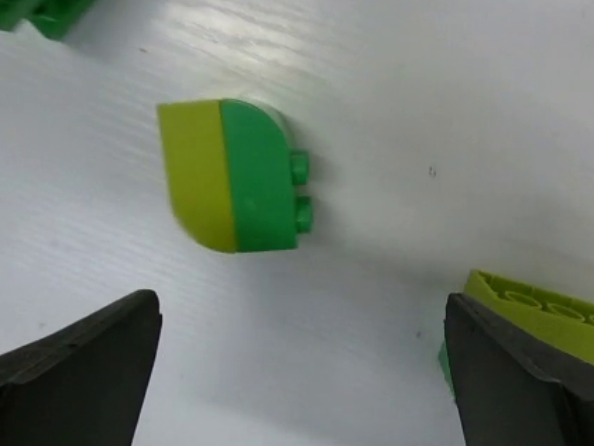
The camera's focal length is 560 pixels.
Find the distance between the yellow-green brick located at <570, 323> and the camera.
[1] 0.171 m
[2] 0.061 m
[3] 0.102 m
Answer: [1]
Relative to the camera, is the two-colour brick located at <230, 177> nearer than the surface at <47, 107>?
[1] No
[2] Yes
Answer: [2]
Is it the case that the surface at <426, 141> is closer to the camera than the surface at <126, 405>?
[1] Yes
[2] No
Answer: [2]
